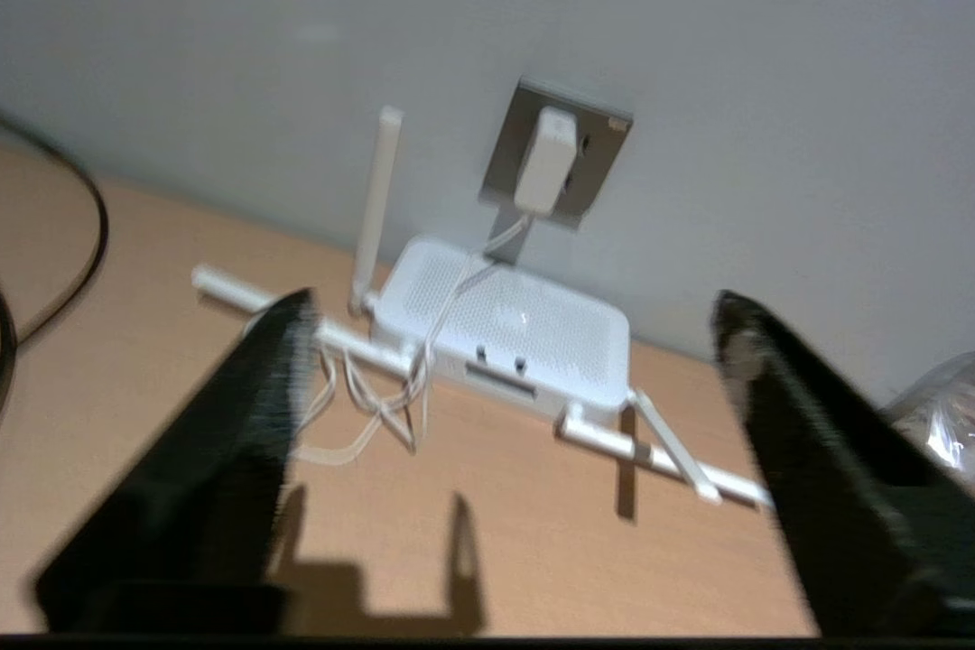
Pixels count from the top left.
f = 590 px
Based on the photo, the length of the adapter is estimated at 8.0 centimetres.
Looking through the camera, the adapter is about 43.3 centimetres away.
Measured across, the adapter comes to 3.4 centimetres.
